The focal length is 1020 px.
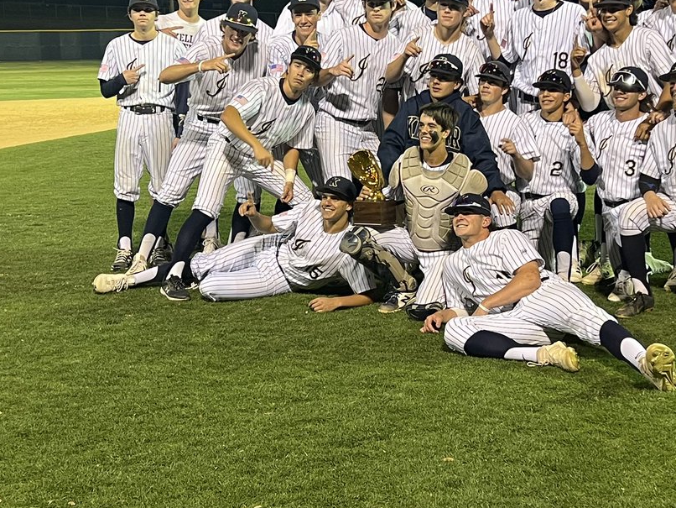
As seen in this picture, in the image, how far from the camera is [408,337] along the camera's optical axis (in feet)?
19.3

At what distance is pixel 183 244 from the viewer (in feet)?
23.2

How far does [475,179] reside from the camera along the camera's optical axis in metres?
6.33

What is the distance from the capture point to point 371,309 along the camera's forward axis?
21.6 ft

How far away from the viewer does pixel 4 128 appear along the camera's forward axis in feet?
60.0

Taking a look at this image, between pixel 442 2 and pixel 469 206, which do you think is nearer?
pixel 469 206

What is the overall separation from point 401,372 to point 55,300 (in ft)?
9.04

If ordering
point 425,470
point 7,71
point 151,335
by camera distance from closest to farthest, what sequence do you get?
point 425,470 < point 151,335 < point 7,71

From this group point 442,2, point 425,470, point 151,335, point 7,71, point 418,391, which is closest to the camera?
point 425,470

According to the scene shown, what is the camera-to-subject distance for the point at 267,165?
23.2ft

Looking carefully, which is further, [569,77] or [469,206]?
[569,77]

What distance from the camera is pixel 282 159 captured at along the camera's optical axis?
764cm

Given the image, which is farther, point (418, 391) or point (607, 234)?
point (607, 234)

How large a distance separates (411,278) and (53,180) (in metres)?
7.00

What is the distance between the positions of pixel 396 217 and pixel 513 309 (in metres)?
1.39

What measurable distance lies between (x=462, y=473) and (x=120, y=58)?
5.15 metres

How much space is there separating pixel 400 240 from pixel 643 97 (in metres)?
1.92

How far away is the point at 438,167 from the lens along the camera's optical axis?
641 cm

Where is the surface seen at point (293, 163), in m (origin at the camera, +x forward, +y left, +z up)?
(7.16, 0.31, 0.64)

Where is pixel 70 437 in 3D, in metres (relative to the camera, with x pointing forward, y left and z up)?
(4.45, 1.15, -0.78)

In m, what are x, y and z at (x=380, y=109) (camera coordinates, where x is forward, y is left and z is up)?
(7.87, -0.33, 1.12)

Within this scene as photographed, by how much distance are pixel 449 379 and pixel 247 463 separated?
134cm

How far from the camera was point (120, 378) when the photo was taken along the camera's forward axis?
524 centimetres
